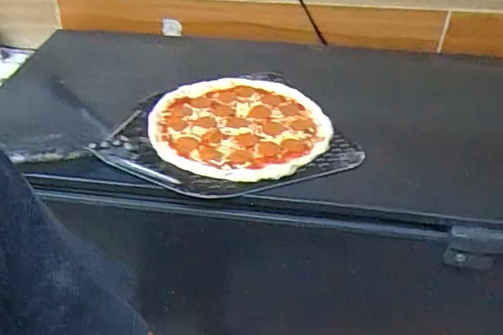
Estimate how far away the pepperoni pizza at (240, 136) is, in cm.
94.0
